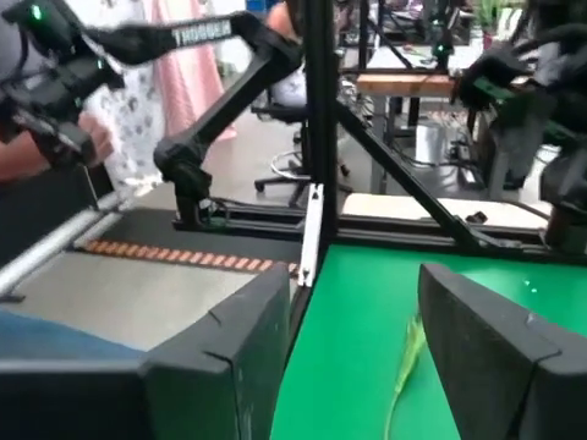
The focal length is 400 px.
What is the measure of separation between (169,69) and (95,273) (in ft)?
5.112

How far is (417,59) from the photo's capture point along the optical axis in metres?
1.816

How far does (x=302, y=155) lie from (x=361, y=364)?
2.343m

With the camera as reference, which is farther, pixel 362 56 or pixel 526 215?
pixel 362 56

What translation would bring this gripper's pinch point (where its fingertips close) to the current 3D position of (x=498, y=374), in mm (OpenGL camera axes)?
(19, -9, 43)

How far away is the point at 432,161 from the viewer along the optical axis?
2579mm

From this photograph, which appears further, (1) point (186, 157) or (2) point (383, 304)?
(1) point (186, 157)

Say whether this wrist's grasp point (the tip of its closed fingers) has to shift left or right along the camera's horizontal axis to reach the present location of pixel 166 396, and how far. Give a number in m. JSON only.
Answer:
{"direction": "left", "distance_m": 0.028}

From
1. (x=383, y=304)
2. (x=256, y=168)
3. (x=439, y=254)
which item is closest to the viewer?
(x=383, y=304)

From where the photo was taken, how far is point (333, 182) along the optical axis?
1.961 feet

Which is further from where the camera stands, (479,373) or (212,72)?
(212,72)

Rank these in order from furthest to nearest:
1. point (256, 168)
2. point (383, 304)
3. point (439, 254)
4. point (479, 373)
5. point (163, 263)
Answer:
point (256, 168) → point (163, 263) → point (439, 254) → point (383, 304) → point (479, 373)

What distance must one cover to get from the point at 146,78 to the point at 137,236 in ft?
3.798

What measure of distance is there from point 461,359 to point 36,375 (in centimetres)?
7.2

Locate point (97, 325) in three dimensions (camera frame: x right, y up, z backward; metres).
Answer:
(-0.854, -0.461, -1.765)

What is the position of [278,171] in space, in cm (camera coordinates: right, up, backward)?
(-10.5, 34.5, -283.5)

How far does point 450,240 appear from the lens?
0.599 m

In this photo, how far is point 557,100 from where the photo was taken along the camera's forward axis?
34.2cm

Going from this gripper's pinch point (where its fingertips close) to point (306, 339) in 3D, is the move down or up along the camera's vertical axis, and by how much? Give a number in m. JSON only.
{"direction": "down", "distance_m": 0.124}

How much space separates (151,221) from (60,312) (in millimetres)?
816

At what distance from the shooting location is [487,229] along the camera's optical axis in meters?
0.608

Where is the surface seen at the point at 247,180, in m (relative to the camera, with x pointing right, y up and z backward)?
(-0.328, 0.289, -2.892)

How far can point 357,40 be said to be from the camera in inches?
73.86

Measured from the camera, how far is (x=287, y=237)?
0.654 meters

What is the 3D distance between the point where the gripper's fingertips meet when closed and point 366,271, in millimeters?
475

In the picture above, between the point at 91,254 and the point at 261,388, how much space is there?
2.458 metres

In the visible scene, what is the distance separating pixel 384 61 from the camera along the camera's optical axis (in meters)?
1.868
